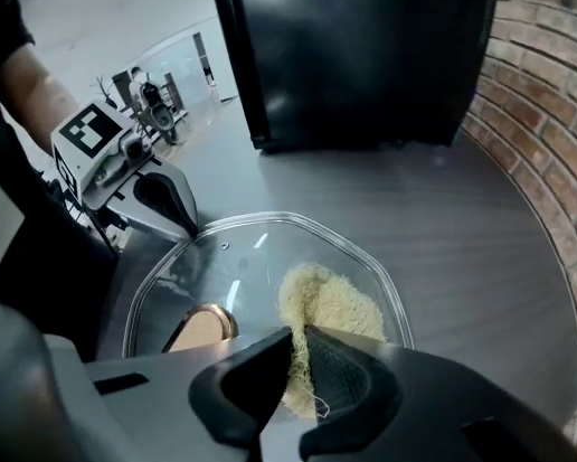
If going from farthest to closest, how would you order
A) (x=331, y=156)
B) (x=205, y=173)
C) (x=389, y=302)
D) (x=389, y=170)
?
1. (x=205, y=173)
2. (x=331, y=156)
3. (x=389, y=170)
4. (x=389, y=302)

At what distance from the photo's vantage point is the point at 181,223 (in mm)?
177

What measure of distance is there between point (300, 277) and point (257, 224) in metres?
0.104

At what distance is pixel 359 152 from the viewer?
27.1 centimetres

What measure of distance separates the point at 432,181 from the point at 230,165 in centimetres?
34.9

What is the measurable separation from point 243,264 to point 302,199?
11.2cm

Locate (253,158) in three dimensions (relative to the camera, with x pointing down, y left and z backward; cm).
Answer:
(-13.6, 6.7, -30.4)

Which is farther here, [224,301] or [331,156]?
[331,156]

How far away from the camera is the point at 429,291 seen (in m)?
0.129

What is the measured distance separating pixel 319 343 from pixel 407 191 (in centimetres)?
23.0

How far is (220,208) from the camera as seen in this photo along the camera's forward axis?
239 mm

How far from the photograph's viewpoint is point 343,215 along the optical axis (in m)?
0.198

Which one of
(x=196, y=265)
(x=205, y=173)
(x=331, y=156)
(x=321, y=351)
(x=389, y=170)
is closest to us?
(x=321, y=351)

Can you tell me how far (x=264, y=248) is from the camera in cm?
18.8

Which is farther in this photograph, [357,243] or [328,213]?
[328,213]

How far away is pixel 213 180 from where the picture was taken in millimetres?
284

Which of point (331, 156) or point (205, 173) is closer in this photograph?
point (331, 156)

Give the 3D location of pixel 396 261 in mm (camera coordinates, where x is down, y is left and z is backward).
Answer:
(31, -113, -154)

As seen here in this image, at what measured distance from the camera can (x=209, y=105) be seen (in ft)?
8.074

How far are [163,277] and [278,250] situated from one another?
15.5 cm

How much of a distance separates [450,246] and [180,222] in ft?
1.036

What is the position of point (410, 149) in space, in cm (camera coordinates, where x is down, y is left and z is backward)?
(-16.4, -23.4, -26.5)

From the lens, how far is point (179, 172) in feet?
0.621
